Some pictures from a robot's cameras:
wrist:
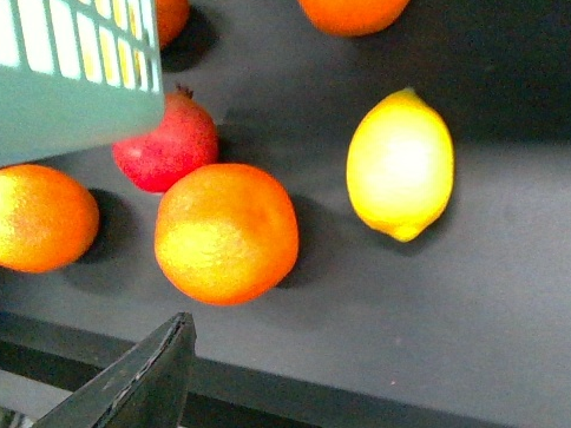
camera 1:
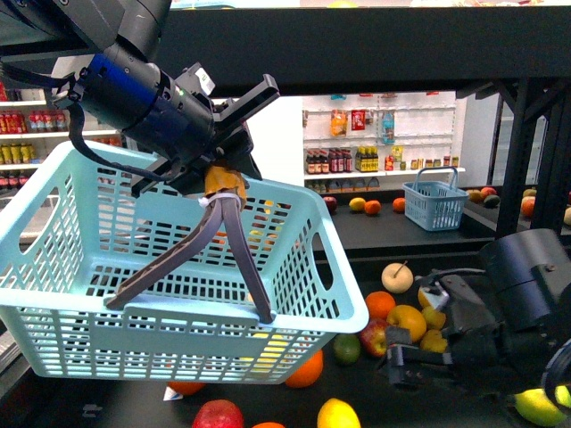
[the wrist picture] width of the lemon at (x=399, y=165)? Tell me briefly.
Looks like 7.5 cm.

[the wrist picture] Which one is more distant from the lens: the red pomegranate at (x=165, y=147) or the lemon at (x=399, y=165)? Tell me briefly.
Farther: the red pomegranate

